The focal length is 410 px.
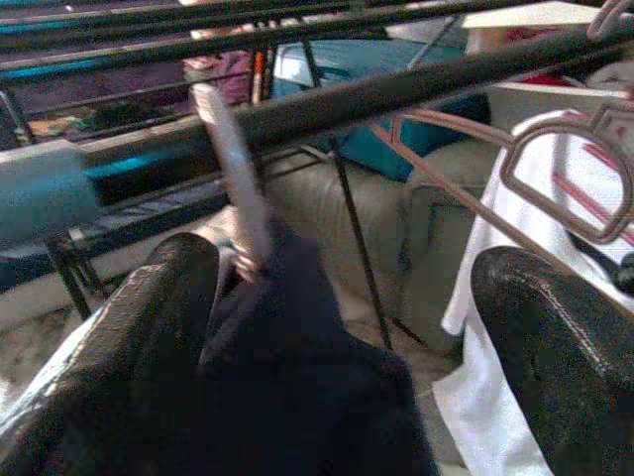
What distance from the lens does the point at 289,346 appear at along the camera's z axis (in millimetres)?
121

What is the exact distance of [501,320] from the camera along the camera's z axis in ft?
0.29

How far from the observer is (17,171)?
92 millimetres

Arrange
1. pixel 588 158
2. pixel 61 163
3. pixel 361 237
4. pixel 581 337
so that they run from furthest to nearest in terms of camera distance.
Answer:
pixel 361 237
pixel 588 158
pixel 61 163
pixel 581 337

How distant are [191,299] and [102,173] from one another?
47mm

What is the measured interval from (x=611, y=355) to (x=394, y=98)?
0.12 meters

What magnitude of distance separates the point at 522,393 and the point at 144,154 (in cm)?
10.6

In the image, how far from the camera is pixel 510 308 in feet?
0.28

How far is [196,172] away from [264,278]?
1.44 inches

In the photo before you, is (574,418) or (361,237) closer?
(574,418)

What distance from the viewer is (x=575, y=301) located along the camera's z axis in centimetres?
6.9

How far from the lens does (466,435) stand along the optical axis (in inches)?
30.61

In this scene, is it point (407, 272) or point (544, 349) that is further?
point (407, 272)

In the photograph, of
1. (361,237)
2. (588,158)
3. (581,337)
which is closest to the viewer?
(581,337)

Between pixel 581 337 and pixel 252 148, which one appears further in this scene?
pixel 252 148

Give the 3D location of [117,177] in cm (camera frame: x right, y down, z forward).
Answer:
(-5.3, -1.5, 10.4)

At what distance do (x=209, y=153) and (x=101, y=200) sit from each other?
0.102ft

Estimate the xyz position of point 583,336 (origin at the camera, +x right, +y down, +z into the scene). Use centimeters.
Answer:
(4.1, 1.6, 6.3)

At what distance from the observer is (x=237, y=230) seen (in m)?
0.12

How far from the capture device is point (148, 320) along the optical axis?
0.208ft

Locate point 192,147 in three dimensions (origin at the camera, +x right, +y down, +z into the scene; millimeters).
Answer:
(-36, -25, 113)

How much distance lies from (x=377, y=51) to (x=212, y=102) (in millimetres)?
854

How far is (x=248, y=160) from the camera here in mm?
120
